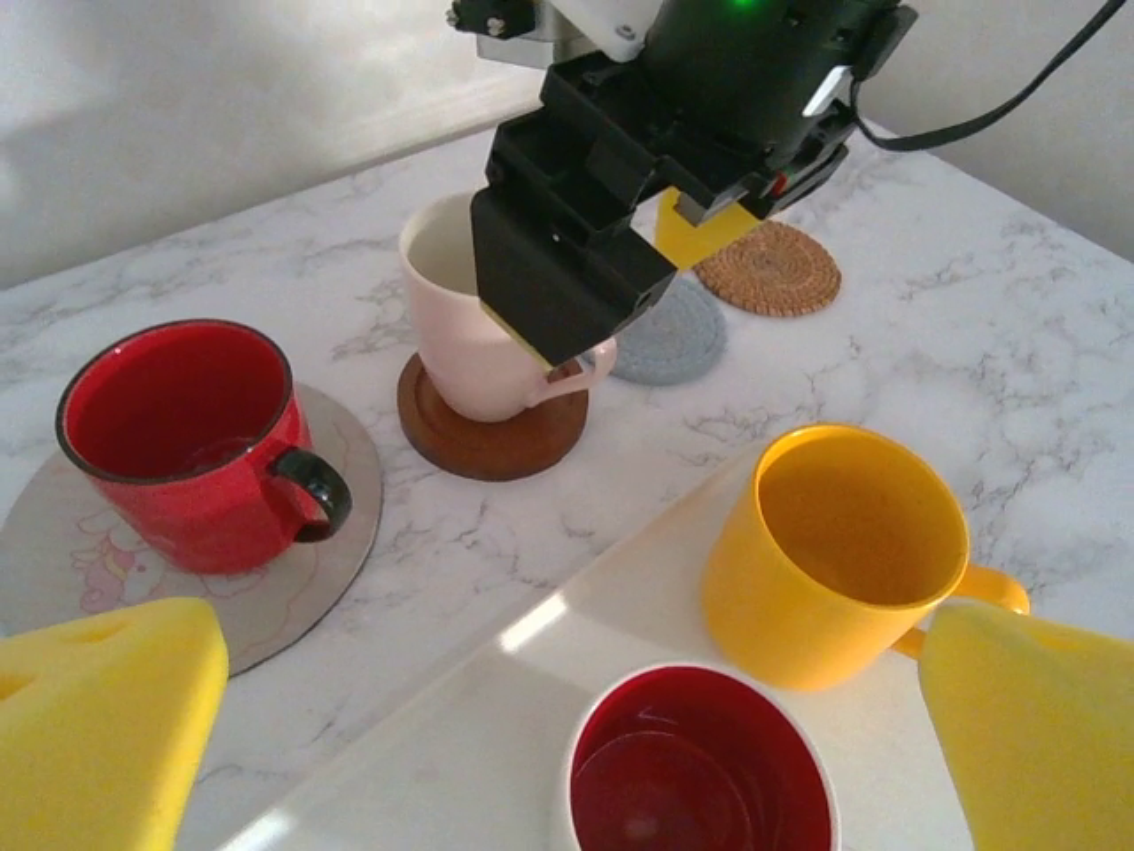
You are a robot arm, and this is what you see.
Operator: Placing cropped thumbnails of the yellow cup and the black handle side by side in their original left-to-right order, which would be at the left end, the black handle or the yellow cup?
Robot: The black handle.
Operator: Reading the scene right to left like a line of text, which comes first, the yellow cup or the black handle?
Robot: The yellow cup.
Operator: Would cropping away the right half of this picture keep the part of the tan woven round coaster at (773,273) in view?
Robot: No.
